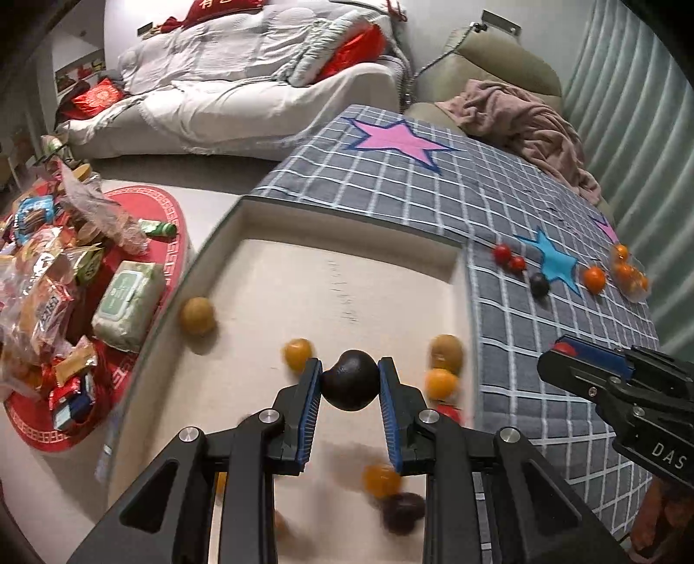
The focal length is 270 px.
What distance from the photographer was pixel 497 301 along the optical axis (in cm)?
23.4

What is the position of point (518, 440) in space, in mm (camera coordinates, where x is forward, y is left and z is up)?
(59, -50, -42)

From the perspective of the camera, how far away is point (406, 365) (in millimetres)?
184

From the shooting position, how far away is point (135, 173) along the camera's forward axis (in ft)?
3.785

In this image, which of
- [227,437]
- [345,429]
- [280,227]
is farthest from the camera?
[280,227]

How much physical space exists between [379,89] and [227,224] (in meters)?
0.817

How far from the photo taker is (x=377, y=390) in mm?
109

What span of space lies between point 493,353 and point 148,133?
1.694m

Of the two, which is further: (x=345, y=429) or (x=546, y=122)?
(x=546, y=122)

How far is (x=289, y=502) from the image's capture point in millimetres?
121

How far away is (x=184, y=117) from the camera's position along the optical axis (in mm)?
860

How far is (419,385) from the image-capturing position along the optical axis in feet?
0.578

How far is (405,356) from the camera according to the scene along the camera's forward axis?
0.615 ft

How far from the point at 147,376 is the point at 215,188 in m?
1.241

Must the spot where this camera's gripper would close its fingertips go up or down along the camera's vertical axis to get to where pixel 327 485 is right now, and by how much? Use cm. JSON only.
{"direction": "down", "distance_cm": 7.8}

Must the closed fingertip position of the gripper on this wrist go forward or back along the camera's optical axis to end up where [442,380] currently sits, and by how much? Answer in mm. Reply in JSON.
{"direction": "forward", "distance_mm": 31}

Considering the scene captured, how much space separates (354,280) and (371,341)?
0.056 meters

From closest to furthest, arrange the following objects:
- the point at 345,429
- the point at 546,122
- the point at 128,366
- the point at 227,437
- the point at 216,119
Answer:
1. the point at 227,437
2. the point at 345,429
3. the point at 128,366
4. the point at 546,122
5. the point at 216,119

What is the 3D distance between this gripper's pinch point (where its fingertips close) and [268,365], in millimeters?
68

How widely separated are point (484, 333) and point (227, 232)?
0.238m

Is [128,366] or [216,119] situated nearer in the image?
[128,366]

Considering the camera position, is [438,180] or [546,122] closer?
[438,180]

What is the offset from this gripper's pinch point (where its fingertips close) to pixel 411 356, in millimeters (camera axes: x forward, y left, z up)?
(58, -45, -9)

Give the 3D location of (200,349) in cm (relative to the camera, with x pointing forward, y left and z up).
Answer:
(16.7, 10.7, -3.7)

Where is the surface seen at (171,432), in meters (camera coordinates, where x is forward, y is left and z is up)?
(0.130, 0.117, -0.089)

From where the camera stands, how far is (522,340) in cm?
21.3
